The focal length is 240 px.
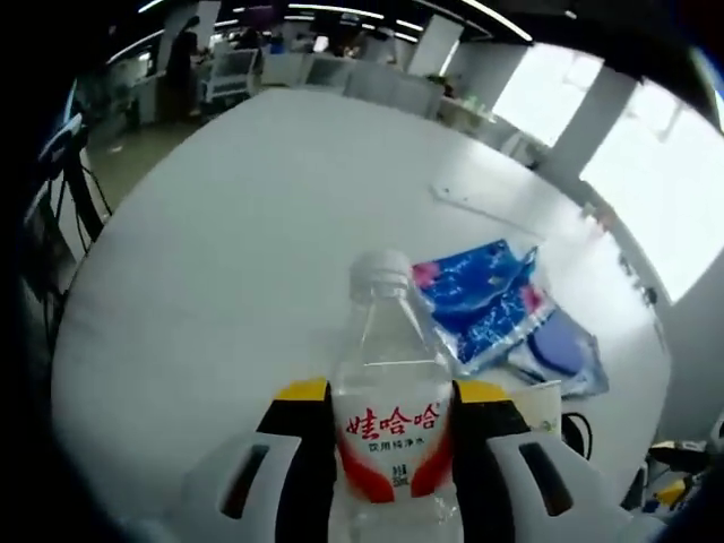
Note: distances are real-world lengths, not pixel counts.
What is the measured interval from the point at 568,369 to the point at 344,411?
27.8 cm

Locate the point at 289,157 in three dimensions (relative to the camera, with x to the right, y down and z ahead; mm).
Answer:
(-140, -175, 299)

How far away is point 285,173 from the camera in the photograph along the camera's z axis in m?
0.271

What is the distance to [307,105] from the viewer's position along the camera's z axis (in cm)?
49.1

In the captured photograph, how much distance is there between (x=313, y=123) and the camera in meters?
0.410

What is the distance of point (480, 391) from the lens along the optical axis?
8.6cm

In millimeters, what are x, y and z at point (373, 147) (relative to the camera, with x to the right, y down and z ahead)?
(-21, -245, 406)

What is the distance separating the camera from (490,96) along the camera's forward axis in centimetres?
313.1

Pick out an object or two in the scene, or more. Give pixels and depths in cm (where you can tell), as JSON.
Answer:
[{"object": "blue packet", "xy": [483, 300], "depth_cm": 18.8}, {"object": "water bottle", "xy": [388, 385]}]

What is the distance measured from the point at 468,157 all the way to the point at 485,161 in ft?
0.322

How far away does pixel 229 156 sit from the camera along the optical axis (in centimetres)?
26.3

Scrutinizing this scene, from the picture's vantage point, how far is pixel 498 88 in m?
2.924

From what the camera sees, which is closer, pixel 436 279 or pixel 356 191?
pixel 436 279

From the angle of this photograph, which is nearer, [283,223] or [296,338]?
[296,338]

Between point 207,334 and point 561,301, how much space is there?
1.476 feet

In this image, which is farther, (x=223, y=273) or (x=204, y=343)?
(x=223, y=273)

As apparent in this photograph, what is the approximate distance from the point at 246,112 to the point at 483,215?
55.8 centimetres

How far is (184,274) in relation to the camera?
0.151 metres
